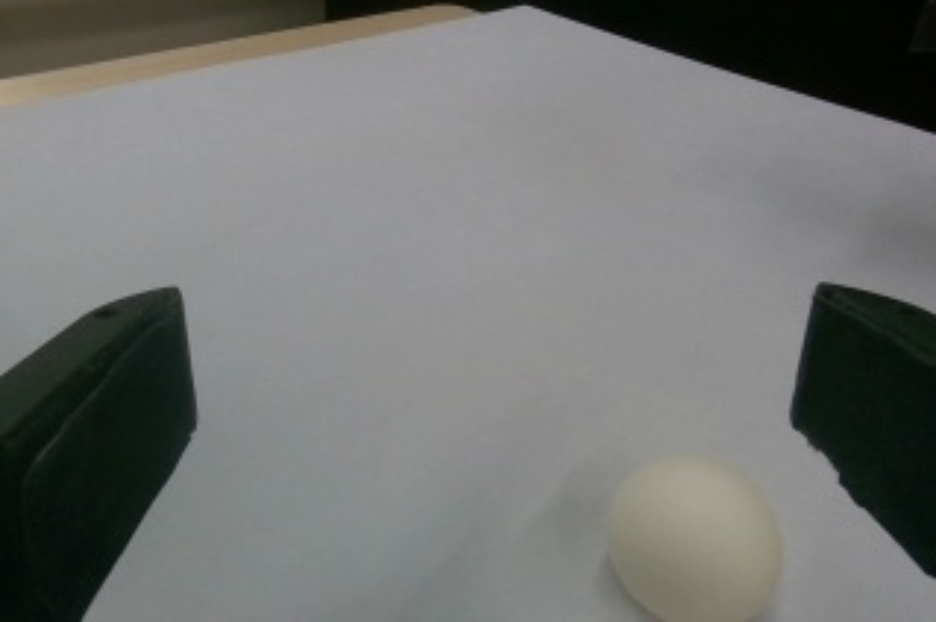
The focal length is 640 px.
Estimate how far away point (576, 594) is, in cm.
16.6
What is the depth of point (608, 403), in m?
0.22
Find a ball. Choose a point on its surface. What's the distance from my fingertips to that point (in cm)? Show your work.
Where the fingertips would meet: at (482, 312), depth ~ 11.4 cm
Ball: at (693, 535), depth ~ 15.9 cm
Ahead = object depth - fingertip depth = 15.9 - 11.4 = 4.5 cm
Right of the fingertips ~ 5.7 cm
Down from the fingertips ~ 5.9 cm
Total distance = sqrt(ahead**2 + right**2 + down**2) = sqrt(4.5**2 + 5.7**2 + 5.9**2) = 9.4 cm
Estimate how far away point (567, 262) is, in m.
0.29
